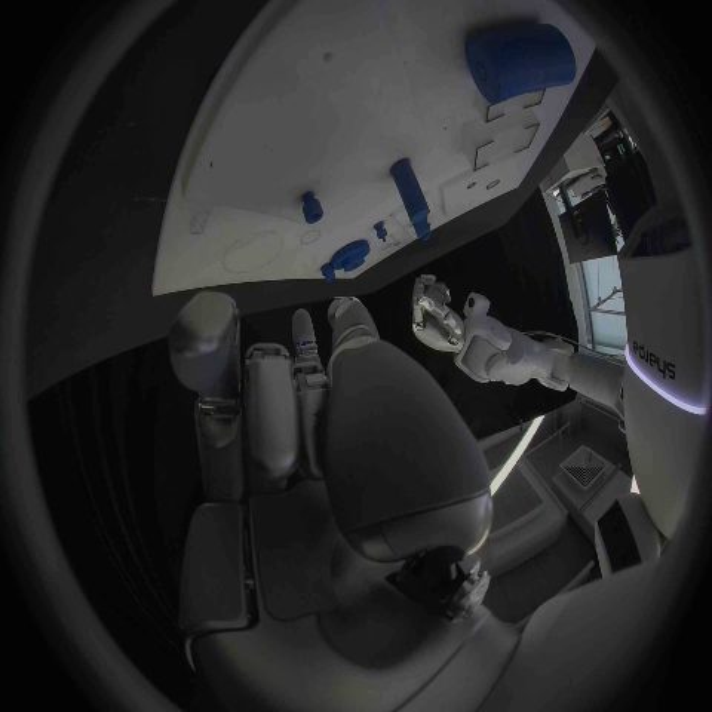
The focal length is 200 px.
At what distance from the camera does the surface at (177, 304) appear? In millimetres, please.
About 157 mm.
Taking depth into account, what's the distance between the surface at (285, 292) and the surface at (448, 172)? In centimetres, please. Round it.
Roughly 28 cm.
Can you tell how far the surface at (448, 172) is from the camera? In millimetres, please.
The surface at (448, 172) sits about 165 mm away.
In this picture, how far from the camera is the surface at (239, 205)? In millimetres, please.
93 mm.
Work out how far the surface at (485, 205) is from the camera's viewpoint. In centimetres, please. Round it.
The depth is 29 cm.
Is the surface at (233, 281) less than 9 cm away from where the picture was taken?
nope
